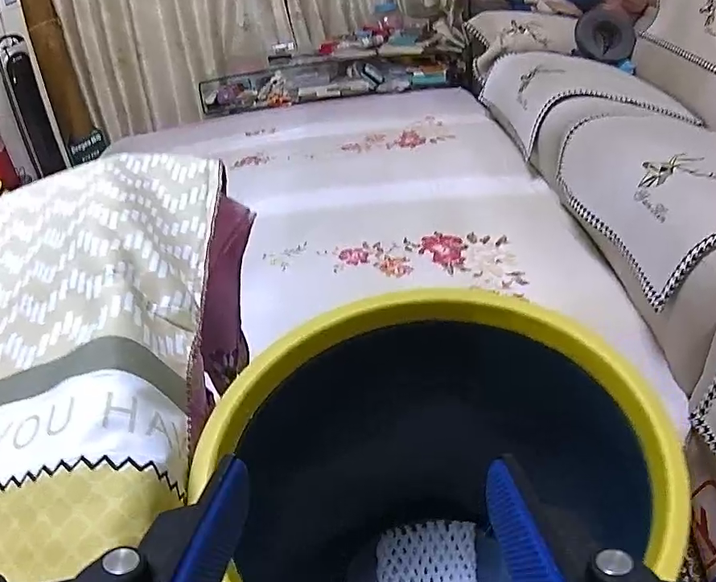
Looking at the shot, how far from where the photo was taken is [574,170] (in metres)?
1.101

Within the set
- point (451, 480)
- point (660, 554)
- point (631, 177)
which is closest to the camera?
point (660, 554)

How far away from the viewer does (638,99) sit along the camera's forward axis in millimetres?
1228

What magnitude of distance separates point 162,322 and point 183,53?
8.568 ft

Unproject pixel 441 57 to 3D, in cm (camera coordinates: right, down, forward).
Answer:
(39.6, -114.8, 220.3)

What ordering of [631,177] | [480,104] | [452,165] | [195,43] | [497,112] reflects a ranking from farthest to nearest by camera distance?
[195,43], [480,104], [497,112], [452,165], [631,177]

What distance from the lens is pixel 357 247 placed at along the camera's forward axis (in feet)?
3.951

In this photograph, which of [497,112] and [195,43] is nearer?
[497,112]

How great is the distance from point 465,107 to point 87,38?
206.4cm

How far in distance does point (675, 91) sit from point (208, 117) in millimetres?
2069

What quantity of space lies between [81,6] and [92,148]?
84.9cm

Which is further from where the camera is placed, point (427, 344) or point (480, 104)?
point (480, 104)

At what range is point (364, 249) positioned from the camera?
1.195 metres

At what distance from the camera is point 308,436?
0.296m

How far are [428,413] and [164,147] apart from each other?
212.2 centimetres

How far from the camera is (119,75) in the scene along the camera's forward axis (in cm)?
235.5

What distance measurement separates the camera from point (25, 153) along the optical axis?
2.016 metres

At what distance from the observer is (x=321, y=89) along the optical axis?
2216 mm

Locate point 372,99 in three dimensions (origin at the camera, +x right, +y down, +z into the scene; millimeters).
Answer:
(61, -880, 2145)

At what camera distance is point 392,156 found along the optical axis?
63.74 inches

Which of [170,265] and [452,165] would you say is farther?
[452,165]

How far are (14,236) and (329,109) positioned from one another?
6.360 ft

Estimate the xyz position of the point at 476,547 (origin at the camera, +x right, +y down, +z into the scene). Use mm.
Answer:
(105, 224, 383)
